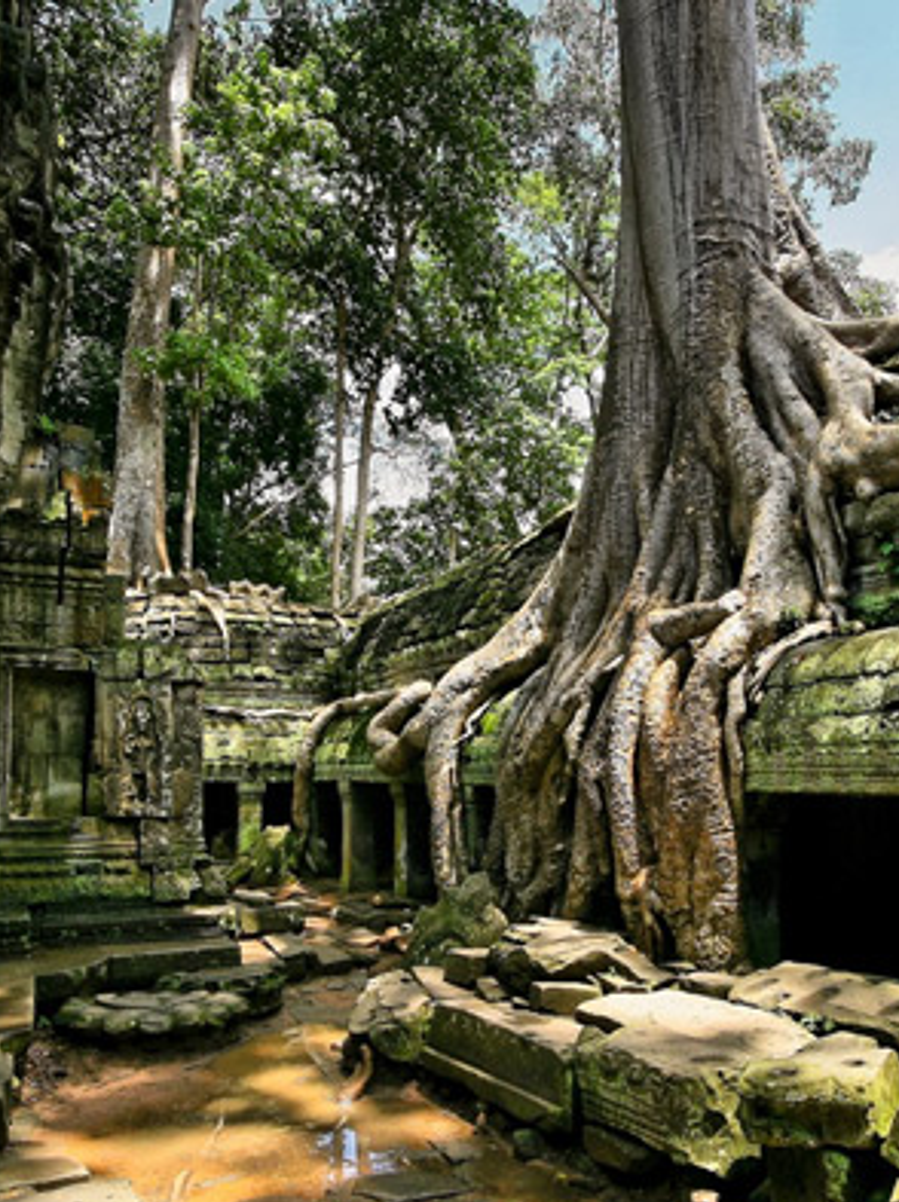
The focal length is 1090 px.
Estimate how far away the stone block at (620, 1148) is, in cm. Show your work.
Edge pixels: (580, 1138), (660, 1171)
Physical size ≈ 29.8 cm
Size in pixels = sqrt((660 - 580)^2 + (1171 - 1138)^2) = 87 px
Depth = focal length * physical size / size in pixels = 1090 * 29.8 / 87 = 373.4 cm
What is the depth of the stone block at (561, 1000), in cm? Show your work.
Edge pixels: (529, 995), (602, 995)
Physical size ≈ 31.9 cm
Size in pixels = 602 - 529 = 73 px
Depth = focal length * physical size / size in pixels = 1090 * 31.9 / 73 = 476.3 cm
